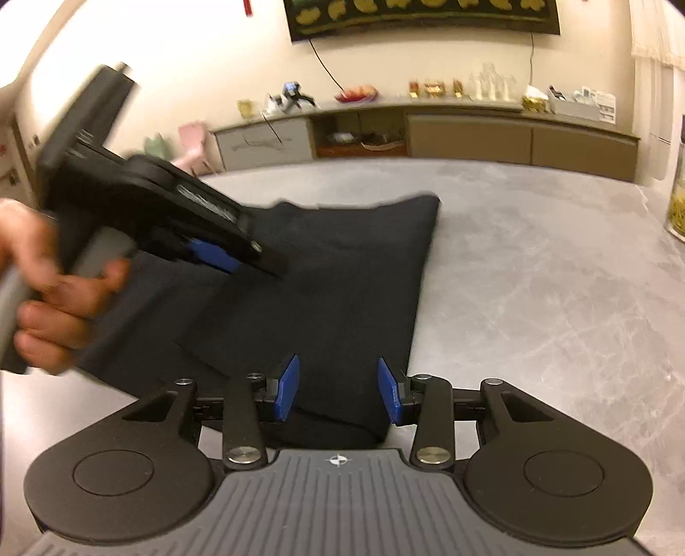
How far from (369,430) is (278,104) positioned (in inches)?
77.46

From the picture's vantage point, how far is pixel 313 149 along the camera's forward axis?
1590 millimetres

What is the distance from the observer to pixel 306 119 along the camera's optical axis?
4.879 feet

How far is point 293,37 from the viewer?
1402mm

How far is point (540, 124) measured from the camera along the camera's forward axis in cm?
112.3

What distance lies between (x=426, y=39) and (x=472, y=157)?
751 millimetres

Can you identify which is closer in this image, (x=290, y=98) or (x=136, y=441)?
(x=136, y=441)

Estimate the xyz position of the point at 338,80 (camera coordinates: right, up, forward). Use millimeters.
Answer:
(-22, 1224, 1608)

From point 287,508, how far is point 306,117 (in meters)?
1.715

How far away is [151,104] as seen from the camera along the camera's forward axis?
195.5 centimetres

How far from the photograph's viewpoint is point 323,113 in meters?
1.472

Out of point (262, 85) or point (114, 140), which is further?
point (114, 140)

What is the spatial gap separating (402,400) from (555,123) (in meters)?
1.609

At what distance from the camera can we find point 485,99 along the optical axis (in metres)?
1.305

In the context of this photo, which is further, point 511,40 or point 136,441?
point 511,40

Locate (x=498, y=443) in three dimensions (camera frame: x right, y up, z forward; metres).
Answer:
(0.034, -0.034, 0.058)

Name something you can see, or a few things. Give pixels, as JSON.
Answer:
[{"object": "garment", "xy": [342, 299]}]

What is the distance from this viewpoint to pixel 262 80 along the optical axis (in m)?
1.699
